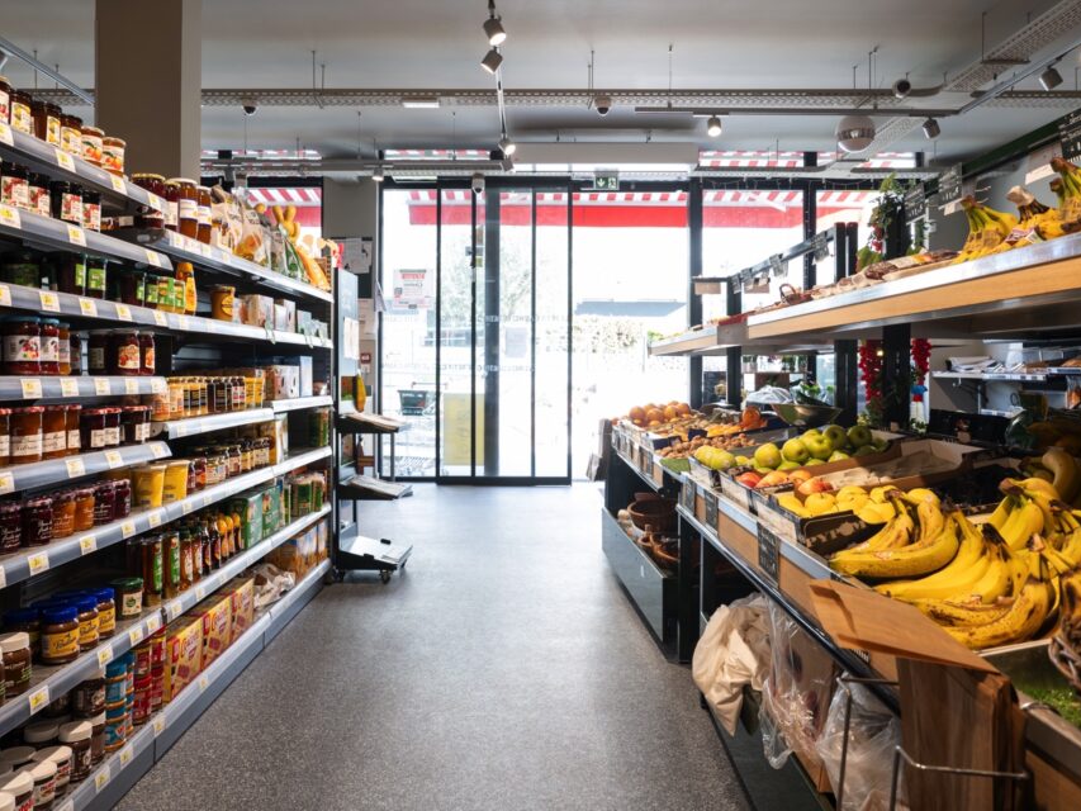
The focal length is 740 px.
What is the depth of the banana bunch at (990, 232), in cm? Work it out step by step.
Edges: (970, 195), (970, 260)
Physical size ≈ 16.2 cm
Size in pixels = 260 - 195 = 65 px
Distance from the camera = focal length * physical size / size in pixels = 740 * 16.2 / 65 = 184.4 cm
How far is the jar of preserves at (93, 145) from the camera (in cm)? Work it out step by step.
Edges: (92, 126), (90, 162)
Physical size ≈ 11.9 cm
Size in pixels = sqrt((92 - 90)^2 + (162 - 126)^2) = 36 px
Distance from the camera = focal length * physical size / size in pixels = 740 * 11.9 / 36 = 244.6 cm
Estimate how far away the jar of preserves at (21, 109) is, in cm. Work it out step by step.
Edges: (22, 90), (21, 131)
Physical size ≈ 11.4 cm
Size in pixels = sqrt((22 - 21)^2 + (131 - 90)^2) = 41 px
Distance from the camera = focal length * physical size / size in pixels = 740 * 11.4 / 41 = 205.8 cm
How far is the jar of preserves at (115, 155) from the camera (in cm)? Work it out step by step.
Edges: (114, 137), (113, 174)
Physical size ≈ 12.9 cm
Size in pixels = sqrt((114 - 113)^2 + (174 - 137)^2) = 37 px
Distance from the camera = focal length * physical size / size in pixels = 740 * 12.9 / 37 = 258.0 cm
